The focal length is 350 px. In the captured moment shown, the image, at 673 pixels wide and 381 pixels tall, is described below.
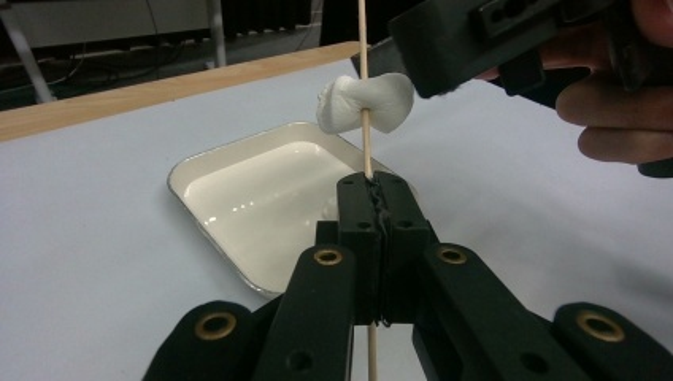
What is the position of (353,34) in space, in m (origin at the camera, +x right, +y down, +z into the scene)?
(0.065, -0.621, 1.358)

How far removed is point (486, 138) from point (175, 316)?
1.147 ft

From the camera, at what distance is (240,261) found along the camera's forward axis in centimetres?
22.5

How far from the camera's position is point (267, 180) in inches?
11.37

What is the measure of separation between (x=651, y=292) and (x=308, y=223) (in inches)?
9.97

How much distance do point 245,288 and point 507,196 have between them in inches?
9.47

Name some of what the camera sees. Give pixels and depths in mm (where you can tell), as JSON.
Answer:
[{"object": "thin wooden skewer", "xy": [364, 48]}, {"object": "marshmallow", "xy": [365, 102]}, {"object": "white tray", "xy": [238, 186], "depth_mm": 278}]

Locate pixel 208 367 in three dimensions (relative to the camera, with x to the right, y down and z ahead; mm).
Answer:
(-19, 26, 51)

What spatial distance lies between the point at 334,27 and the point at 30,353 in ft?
4.885

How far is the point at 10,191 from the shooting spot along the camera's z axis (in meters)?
0.247

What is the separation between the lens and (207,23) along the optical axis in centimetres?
167.2

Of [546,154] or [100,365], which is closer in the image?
[100,365]

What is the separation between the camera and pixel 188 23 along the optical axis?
1.621 meters

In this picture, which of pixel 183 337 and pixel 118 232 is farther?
pixel 118 232

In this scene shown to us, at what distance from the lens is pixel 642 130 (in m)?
0.134

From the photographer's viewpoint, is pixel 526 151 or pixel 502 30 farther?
pixel 526 151

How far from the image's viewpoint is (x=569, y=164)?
1.205 feet

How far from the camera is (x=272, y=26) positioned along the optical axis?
7.730ft
